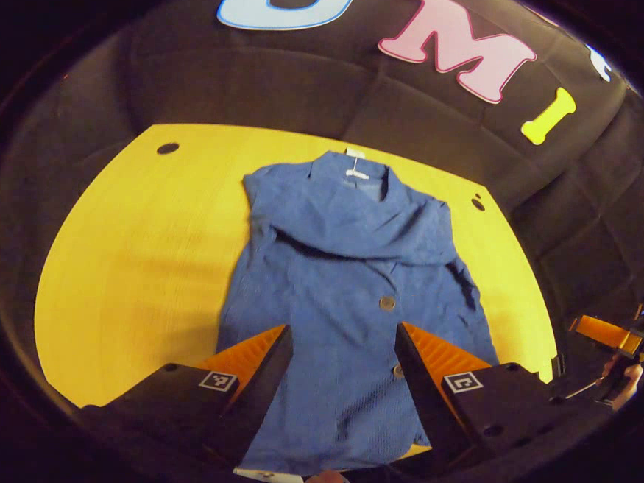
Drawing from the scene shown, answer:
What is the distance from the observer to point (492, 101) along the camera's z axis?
38.3cm

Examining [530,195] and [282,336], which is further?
[530,195]

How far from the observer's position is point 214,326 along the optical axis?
250 millimetres

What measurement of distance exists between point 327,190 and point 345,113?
29.0 cm

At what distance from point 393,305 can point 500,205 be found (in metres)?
0.844

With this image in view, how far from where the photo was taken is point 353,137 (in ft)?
1.965

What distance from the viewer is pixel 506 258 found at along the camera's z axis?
46.7cm

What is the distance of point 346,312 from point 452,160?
0.633m

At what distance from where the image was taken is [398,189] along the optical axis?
1.586 feet

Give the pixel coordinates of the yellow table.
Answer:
(137, 272)

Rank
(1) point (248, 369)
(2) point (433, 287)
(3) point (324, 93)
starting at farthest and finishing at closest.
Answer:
(3) point (324, 93)
(2) point (433, 287)
(1) point (248, 369)

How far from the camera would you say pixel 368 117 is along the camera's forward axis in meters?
0.530

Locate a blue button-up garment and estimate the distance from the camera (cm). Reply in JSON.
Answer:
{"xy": [350, 286], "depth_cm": 31.0}

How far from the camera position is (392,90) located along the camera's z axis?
0.445m

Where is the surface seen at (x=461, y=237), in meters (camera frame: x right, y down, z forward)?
(0.313, -0.012, 0.466)

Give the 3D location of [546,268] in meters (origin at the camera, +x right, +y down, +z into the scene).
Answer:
(0.915, 0.118, 0.632)

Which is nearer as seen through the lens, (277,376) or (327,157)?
(277,376)

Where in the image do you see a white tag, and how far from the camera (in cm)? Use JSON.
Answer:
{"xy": [357, 174], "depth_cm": 50.5}

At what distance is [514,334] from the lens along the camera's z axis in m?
0.320

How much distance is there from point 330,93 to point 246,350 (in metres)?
0.603
